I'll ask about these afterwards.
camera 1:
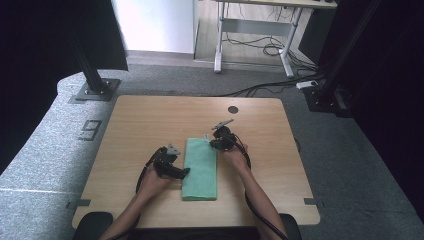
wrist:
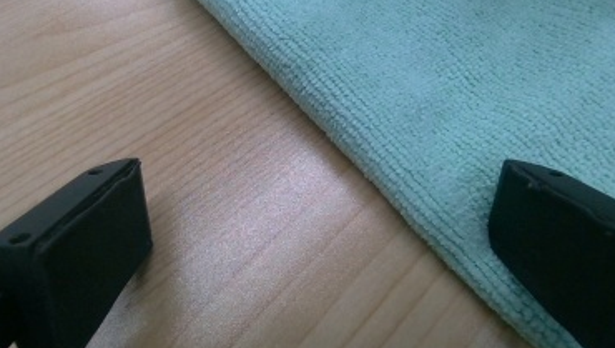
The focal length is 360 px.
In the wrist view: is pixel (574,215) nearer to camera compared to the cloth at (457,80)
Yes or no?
Yes.

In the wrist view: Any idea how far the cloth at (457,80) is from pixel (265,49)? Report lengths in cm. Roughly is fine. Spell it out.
Six centimetres.

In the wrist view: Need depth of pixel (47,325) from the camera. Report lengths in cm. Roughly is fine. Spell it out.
Six centimetres.

